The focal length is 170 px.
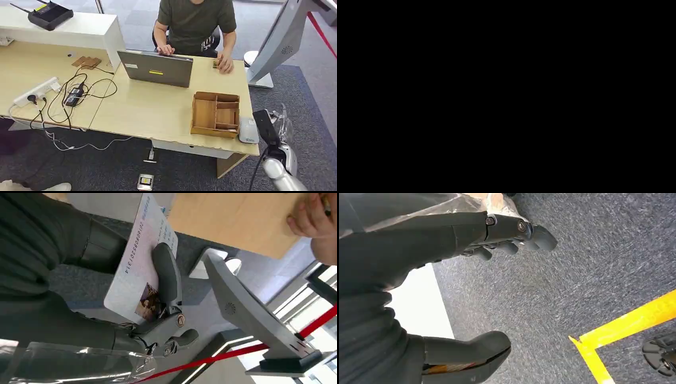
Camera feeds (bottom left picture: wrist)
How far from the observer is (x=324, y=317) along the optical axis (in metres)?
1.118

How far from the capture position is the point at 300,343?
102.5cm

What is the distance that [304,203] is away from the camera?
0.378m

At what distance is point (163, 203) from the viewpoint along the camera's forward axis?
0.225m

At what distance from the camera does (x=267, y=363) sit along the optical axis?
0.975m
